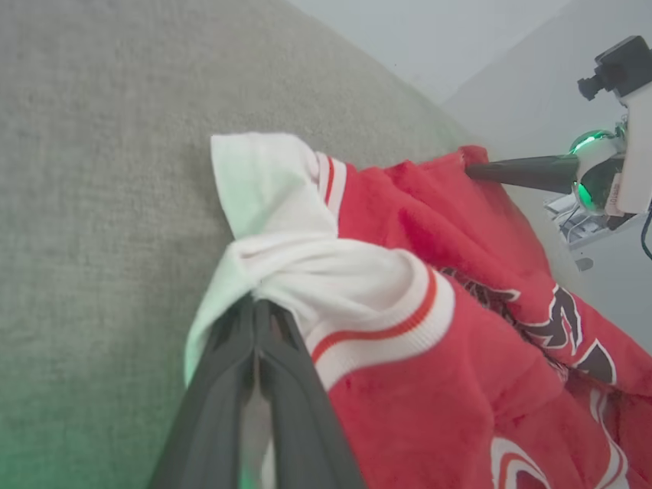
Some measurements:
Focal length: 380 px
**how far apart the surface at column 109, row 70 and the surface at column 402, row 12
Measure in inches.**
Roughly 19.5 inches.

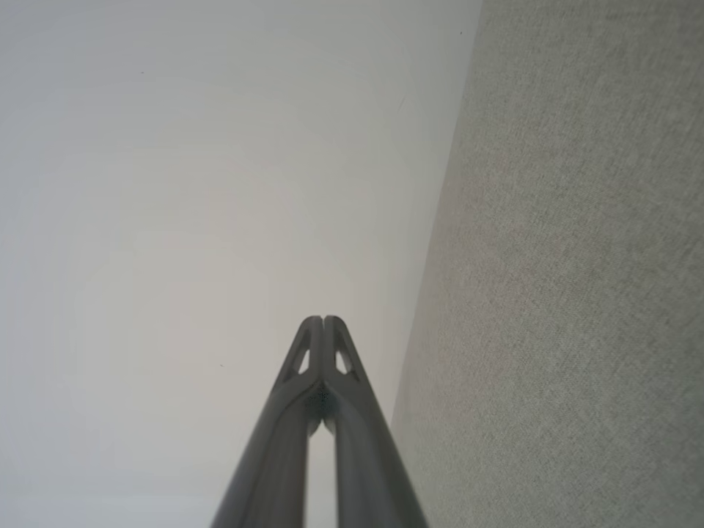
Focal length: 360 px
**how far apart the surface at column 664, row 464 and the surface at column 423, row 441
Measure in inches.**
Roughly 9.9 inches.

